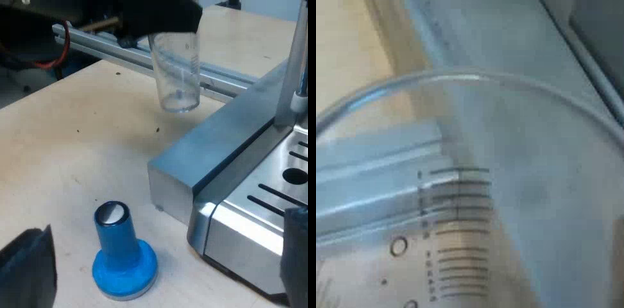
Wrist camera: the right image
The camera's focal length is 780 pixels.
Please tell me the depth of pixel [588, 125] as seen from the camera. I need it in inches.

about 4.5 inches

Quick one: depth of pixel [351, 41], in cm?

about 34.1 centimetres

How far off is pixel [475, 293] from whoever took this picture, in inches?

about 6.2 inches

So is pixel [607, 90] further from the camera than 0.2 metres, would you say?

yes

